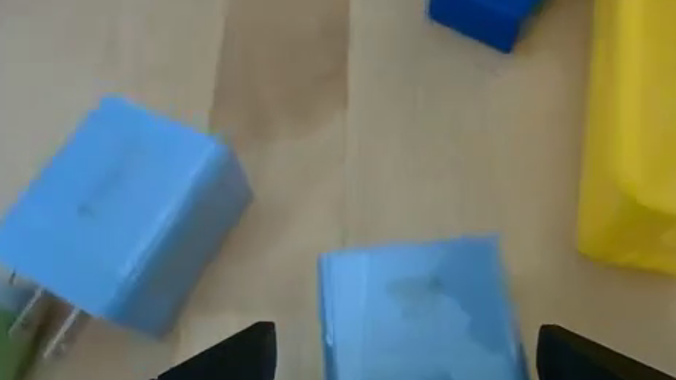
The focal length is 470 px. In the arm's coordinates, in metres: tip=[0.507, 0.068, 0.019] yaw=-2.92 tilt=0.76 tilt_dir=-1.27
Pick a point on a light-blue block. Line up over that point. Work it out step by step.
Light-blue block: at (428, 364)
Going straight down, the gripper lands at: (404, 342)
Gap right in the picture ≈ 0.005 m
Gap up in the picture ≈ -0.006 m
Picture right, in the arm's axes = (cos(yaw), sin(yaw)) = (cos(-2.92), sin(-2.92)) = (-0.976, -0.220)
Picture up, in the arm's axes = (-sin(yaw), cos(yaw)) = (0.220, -0.976)
Move = gap right × picture right + gap up × picture up = 0.005 × (-0.976, -0.220) + (-0.006) × (0.220, -0.976) = (-0.006, 0.005) m
Target = tip + move = (0.507, 0.068) + (-0.006, 0.005) = (0.501, 0.073) m
Distance to move = √((-0.006)² + 0.005²) = 0.008 m
Lined up before the move (within 0.02 m)? 0.008 < 0.02, so yes
